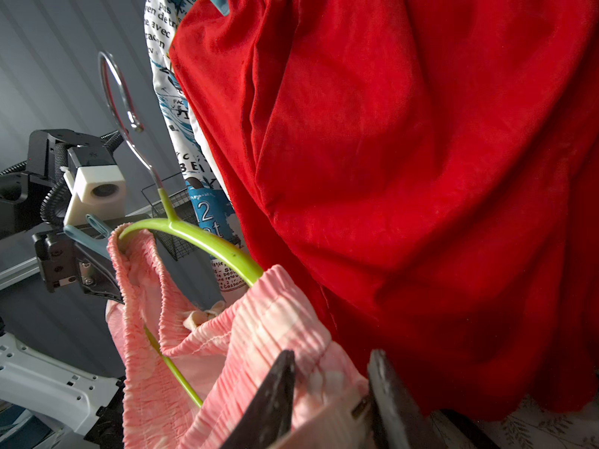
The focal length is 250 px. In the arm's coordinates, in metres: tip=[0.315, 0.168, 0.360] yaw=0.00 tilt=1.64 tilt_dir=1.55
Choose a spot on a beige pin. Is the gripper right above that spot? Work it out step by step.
Beige pin: pixel (328, 424)
Going straight down, the gripper lands at: (336, 363)
Gap right in the image ≈ 0.001 m
Gap up in the image ≈ -0.024 m
Image right, in the arm's axes = (cos(yaw), sin(yaw)) = (cos(0.00), sin(0.00)) = (1.000, 0.000)
Image up, in the arm's axes = (-sin(yaw), cos(yaw)) = (0.000, 1.000)
Move = gap right * image right + gap up * image up = 0.001 * (1.000, 0.000) + (-0.024) * (0.000, 1.000) = (0.001, -0.024) m
Goal = tip + move = (0.315, 0.168) + (0.001, -0.024) = (0.316, 0.144) m
Distance to move = sqrt(0.001^2 + (-0.024)^2) = 0.024 m
Lined up (within 0.02 m)? 0.024 >= 0.02, so no
